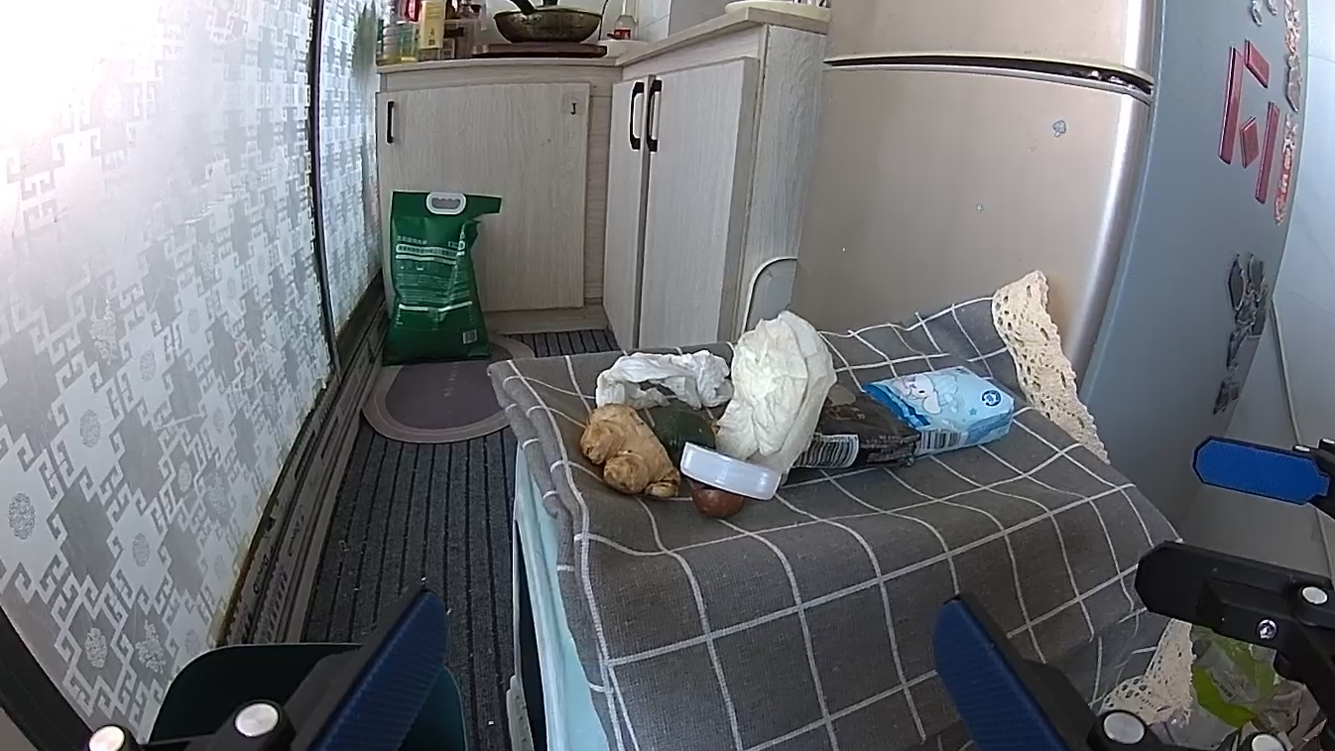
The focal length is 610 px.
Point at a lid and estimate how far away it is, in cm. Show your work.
Position in the image: (704, 465)
Edges: (681, 458), (776, 489)
Apparent span = sqrt((776 - 681)**2 + (489 - 458)**2) = 100 px
Actual span ~ 3.7 cm
Depth = focal length * actual span / apparent span = 610 * 3.7 / 100 = 22.6 cm
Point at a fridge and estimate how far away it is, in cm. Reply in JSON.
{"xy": [1063, 66], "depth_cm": 28.0}
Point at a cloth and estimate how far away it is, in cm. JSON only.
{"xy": [777, 716], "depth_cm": 17.6}
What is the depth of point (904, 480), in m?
0.268
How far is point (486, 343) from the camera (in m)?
1.390
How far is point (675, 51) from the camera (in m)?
0.859
